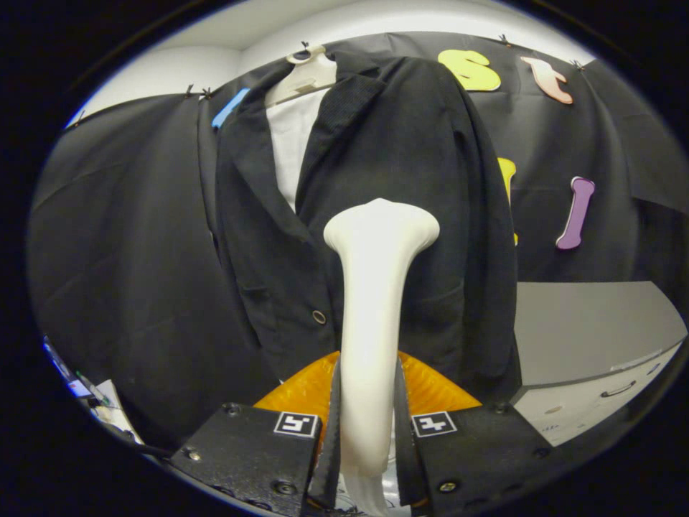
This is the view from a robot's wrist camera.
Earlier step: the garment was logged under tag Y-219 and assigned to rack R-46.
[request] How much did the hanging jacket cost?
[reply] The photo gives no way to tell what the jacket cost.
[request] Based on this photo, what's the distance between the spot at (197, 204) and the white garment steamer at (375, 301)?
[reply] The white garment steamer at (375, 301) lies at a distance from the spot at (197, 204) of about 96.0 cm.
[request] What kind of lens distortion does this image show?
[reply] Wide-angle fisheye distortion
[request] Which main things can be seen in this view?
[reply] Black jacket, hanger, white handheld tool, gripper fingers, colourful letters, cabinet, dark curtain
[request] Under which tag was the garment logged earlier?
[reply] The garment was logged under tag Y-219.
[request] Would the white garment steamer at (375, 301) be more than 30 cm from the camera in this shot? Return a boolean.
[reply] false
